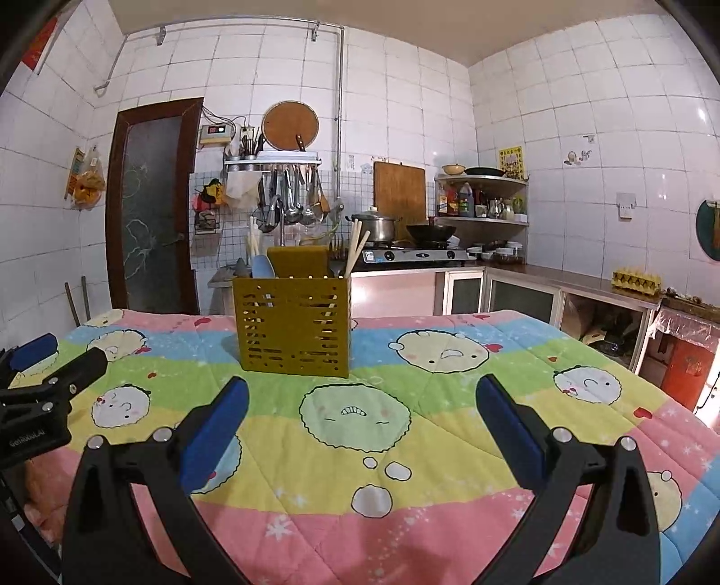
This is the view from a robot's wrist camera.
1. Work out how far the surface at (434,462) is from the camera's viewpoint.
About 0.6 ft from the camera.
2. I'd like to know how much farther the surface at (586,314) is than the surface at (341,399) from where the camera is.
Roughly 2.8 ft.
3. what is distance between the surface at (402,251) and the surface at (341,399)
approx 4.0 ft
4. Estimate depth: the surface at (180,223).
Around 4.6 ft.
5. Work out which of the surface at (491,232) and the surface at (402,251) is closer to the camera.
The surface at (402,251) sits closer.
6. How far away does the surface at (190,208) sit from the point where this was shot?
I'd say 4.6 ft.
